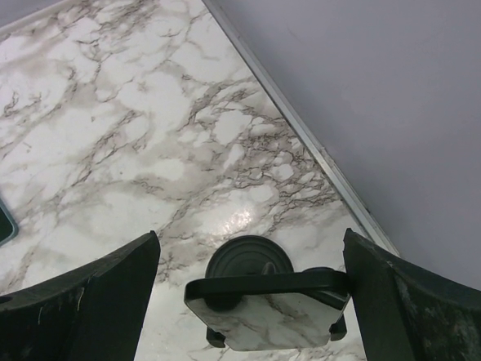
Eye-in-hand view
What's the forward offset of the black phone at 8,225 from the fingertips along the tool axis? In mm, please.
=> 142 mm
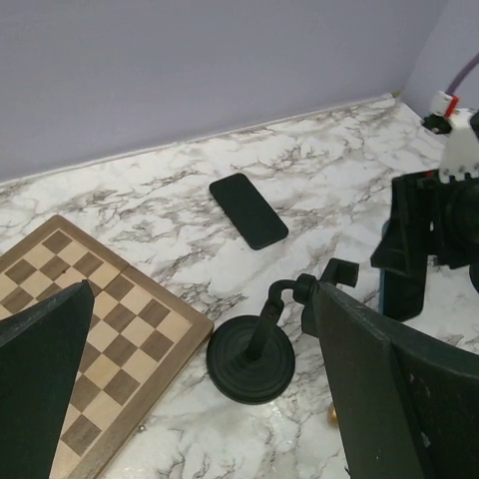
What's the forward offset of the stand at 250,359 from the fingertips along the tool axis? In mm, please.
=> 117 mm
